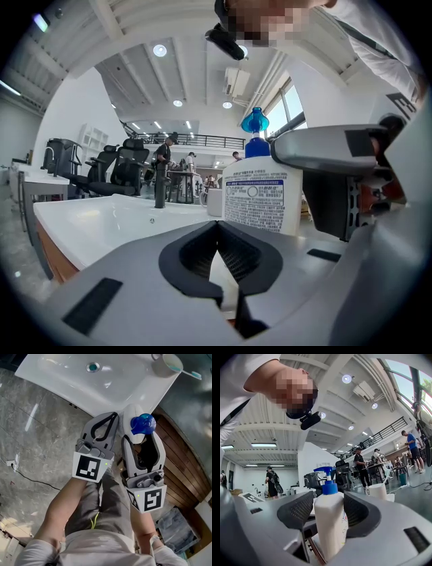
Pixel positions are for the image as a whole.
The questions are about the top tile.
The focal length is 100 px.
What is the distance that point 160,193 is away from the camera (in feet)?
1.246

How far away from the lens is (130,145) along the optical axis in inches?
49.32

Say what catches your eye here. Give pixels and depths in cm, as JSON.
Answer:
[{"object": "dark faucet", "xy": [160, 189], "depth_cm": 38.2}]
